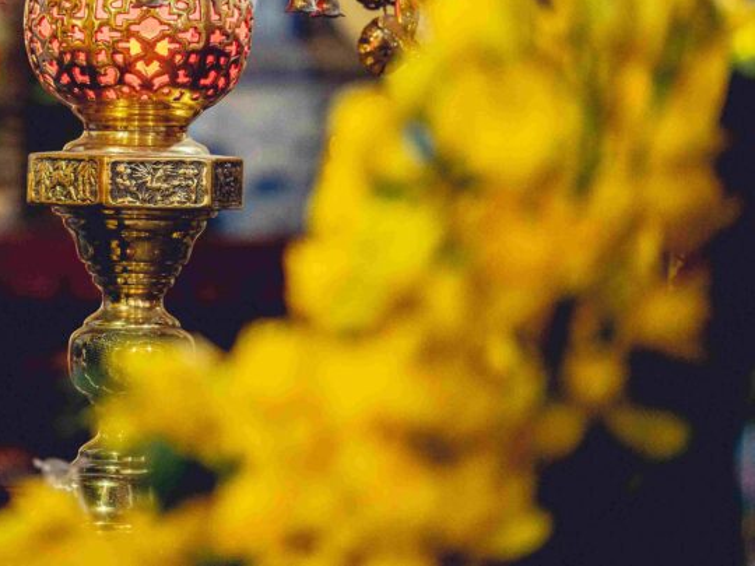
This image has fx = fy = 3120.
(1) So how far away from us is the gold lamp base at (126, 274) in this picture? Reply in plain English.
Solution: The distance from the camera to the gold lamp base at (126, 274) is 2614 mm.
